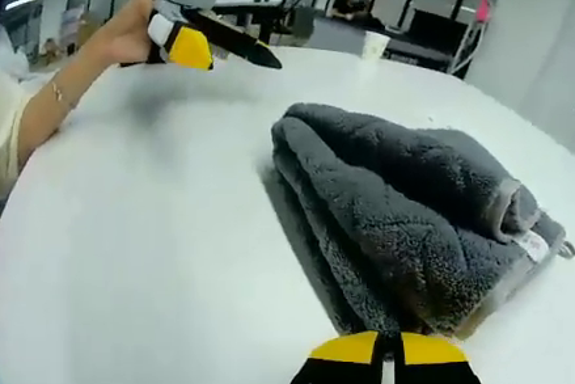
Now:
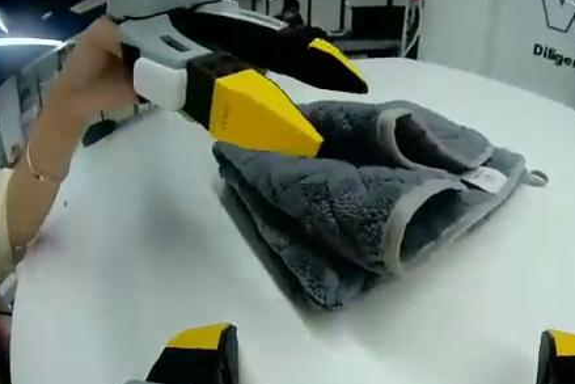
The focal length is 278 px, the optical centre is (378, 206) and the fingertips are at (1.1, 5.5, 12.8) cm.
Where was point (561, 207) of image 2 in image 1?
out of view
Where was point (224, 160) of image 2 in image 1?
[285, 148]
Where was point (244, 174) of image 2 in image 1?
[313, 181]
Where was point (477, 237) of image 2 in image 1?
[509, 300]
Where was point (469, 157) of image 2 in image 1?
[524, 221]
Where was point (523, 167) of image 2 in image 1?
[562, 239]
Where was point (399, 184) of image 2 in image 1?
[496, 267]
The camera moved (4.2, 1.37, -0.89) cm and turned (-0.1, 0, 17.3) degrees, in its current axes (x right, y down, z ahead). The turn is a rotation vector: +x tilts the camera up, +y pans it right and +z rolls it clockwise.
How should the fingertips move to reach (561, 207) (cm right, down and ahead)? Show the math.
In image 1: out of view, so can't triangulate
Depth ≈ 23.0 cm
Right of the camera ≈ 17.8 cm
Down from the camera ≈ 0.1 cm
From the fingertips = (right, down, depth) − fingertips = (17.8, 0.1, 23.0) − (1.1, 5.5, 12.8) = (16.7, -5.4, 10.2) cm
Between the fingers? no
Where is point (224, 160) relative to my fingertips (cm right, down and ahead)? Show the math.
In image 1: (285, 148)
Lens distortion: too large to triangulate
Depth ≈ 18.5 cm
Right of the camera ≈ -11.7 cm
Down from the camera ≈ -3.5 cm
From the fingertips = (right, down, depth) − fingertips = (-11.7, -3.5, 18.5) − (1.1, 5.5, 12.8) = (-12.8, -9.0, 5.7) cm
Between the fingers? no
